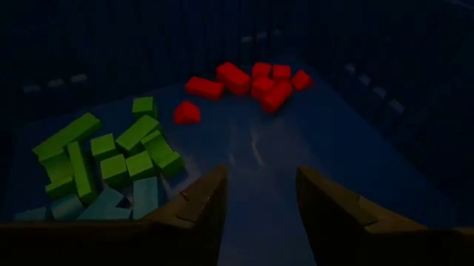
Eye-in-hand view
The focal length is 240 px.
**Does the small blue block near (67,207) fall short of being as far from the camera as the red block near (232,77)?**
yes

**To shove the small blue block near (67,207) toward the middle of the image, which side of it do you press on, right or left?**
left

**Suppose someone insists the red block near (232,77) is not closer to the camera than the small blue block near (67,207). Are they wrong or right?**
right

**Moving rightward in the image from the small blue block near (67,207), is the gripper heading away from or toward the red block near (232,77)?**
toward

